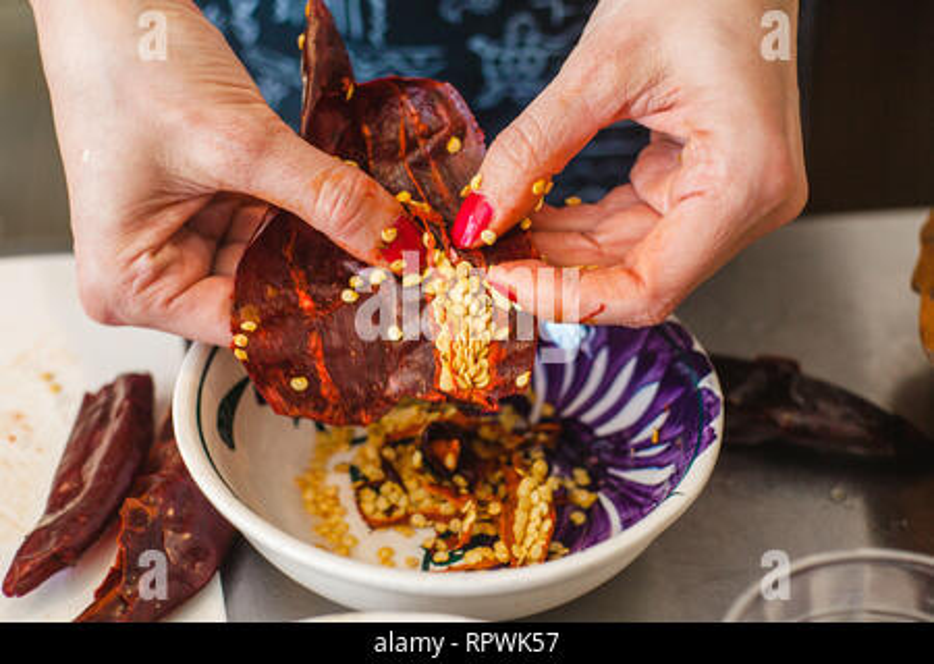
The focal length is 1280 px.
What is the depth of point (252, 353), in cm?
39.2
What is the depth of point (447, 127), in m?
0.406
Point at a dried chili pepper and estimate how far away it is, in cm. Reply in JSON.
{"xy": [162, 534], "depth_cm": 39.0}
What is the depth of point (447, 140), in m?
0.407
